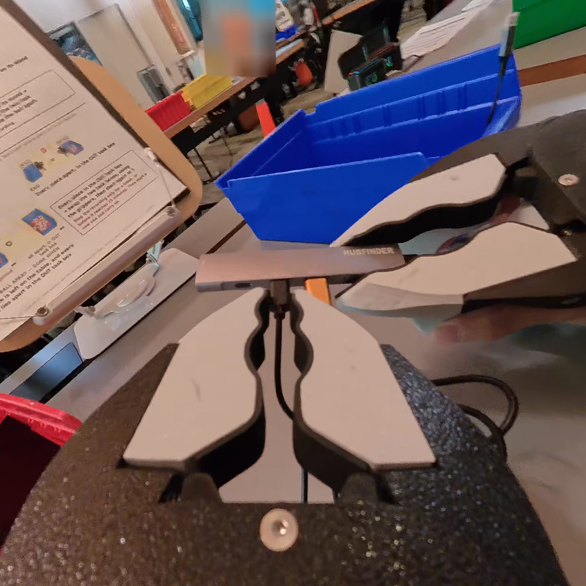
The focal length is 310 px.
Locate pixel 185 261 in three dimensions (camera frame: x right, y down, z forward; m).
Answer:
(-0.187, -0.052, 0.534)

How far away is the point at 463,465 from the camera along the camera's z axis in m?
0.061

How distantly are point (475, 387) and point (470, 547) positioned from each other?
0.184m

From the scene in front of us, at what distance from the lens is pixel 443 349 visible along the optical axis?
0.230 meters

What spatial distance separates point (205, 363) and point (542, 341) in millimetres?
226

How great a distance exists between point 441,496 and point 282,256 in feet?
0.404

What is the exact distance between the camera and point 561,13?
1.691 ft

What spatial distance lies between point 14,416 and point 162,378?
0.971 ft

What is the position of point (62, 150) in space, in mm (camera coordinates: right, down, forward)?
(-279, -170, 379)

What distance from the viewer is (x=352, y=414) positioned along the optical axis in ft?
0.232

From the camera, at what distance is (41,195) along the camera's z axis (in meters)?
0.360

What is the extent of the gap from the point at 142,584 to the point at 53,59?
21.83 inches

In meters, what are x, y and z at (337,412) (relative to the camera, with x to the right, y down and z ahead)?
(0.010, 0.029, 0.071)

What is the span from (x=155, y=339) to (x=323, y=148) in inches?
15.80

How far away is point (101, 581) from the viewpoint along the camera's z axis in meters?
0.039

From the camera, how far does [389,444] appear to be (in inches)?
2.53

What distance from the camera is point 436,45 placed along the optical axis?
31.54 inches

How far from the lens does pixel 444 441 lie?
65mm
